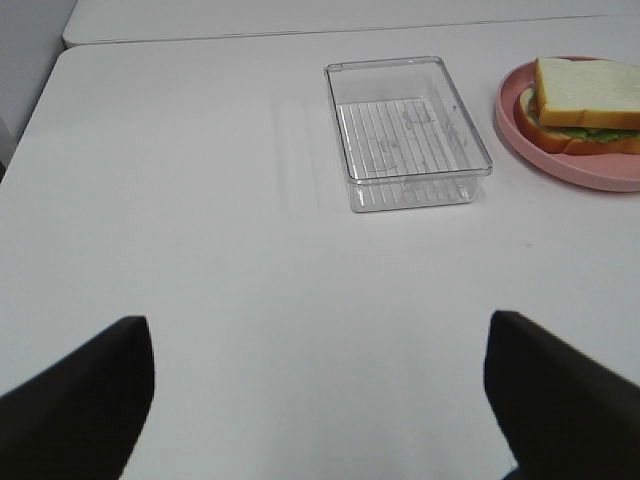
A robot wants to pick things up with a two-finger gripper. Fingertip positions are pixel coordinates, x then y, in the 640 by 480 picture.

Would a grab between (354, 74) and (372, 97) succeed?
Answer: Yes

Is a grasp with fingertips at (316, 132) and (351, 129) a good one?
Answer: Yes

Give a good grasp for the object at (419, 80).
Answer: [[427, 121], [466, 96]]

